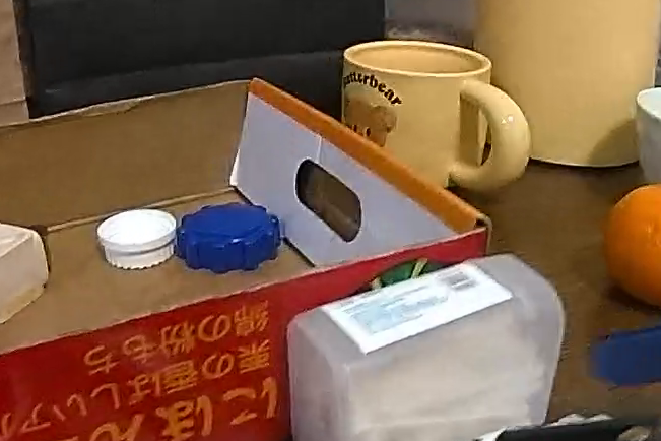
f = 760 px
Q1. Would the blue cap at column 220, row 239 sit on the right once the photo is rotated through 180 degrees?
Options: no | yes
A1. yes

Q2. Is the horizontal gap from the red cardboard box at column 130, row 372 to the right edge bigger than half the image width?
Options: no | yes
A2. yes

